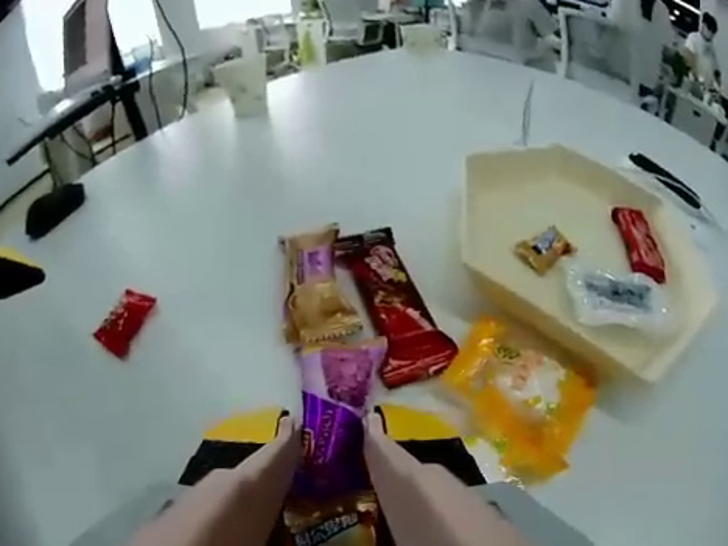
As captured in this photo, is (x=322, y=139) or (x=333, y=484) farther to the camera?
(x=322, y=139)

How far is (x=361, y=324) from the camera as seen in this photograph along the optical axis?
0.16 meters

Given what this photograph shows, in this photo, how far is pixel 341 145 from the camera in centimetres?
31.8

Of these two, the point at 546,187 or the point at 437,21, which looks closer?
the point at 546,187

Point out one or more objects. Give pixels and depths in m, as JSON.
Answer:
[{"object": "small red candy", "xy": [123, 322], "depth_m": 0.160}, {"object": "orange packet", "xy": [520, 394], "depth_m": 0.125}, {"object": "paper cup", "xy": [246, 81], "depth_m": 0.384}, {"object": "cream tray", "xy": [511, 190], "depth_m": 0.238}, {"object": "purple snack packet", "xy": [330, 442], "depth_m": 0.108}]

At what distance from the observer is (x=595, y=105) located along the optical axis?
47.3 cm

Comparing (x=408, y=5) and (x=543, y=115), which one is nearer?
(x=543, y=115)

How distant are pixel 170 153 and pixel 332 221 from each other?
0.917 ft

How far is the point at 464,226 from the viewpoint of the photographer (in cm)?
17.4

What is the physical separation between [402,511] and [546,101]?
1.971 ft

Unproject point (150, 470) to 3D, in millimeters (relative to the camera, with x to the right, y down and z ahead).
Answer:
(-98, 97, 111)

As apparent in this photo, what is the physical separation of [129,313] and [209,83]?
4.96m

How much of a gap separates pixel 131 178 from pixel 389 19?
11.706 feet

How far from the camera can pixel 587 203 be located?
23.1cm

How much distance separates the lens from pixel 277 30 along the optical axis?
3.27m

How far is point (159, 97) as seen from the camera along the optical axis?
1.52 m

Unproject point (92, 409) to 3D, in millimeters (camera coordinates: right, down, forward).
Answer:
(-151, 82, 127)

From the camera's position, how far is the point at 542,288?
17.5 cm
